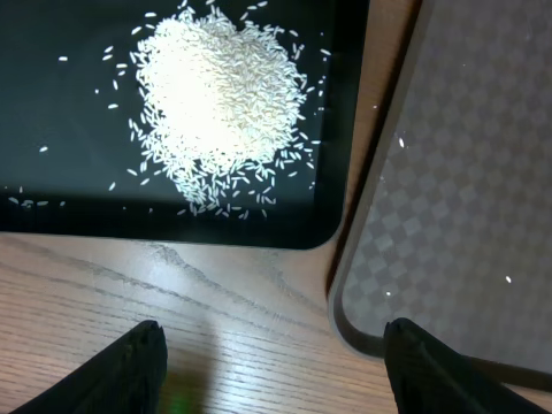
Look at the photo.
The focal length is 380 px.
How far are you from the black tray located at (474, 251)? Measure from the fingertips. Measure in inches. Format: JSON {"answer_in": 10.1}
